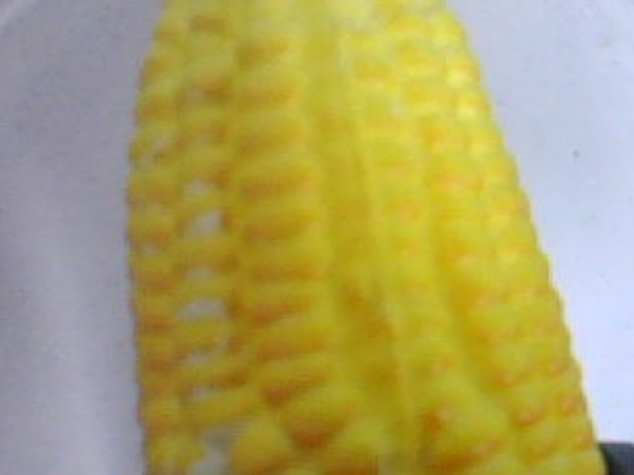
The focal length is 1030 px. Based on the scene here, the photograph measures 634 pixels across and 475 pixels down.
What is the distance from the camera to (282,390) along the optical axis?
0.086 metres

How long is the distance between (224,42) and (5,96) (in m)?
0.099

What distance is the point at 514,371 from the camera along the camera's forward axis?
0.296 ft

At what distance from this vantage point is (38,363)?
0.594 ft

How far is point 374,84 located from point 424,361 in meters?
0.025

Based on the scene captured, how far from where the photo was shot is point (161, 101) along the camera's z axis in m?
0.097

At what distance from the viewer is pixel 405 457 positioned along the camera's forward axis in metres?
0.085

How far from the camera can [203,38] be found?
0.311ft

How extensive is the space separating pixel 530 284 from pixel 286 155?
2.6 cm

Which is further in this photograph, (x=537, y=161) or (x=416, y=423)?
(x=537, y=161)

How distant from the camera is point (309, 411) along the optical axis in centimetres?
8.5

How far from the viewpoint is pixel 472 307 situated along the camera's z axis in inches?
3.52

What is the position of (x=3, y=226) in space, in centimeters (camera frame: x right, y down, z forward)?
(-5.4, -0.2, 18.2)

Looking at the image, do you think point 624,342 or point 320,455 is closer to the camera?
point 320,455

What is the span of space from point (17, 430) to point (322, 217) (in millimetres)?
110

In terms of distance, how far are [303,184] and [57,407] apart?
10.7 cm

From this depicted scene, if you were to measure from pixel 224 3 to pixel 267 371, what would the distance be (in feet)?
0.111

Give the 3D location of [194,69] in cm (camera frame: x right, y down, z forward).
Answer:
(-1.1, -1.5, 9.4)

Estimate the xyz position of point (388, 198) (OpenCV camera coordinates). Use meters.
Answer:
(0.006, -0.003, 0.089)

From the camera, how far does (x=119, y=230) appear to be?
18.5 centimetres

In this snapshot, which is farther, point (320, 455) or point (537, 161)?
point (537, 161)
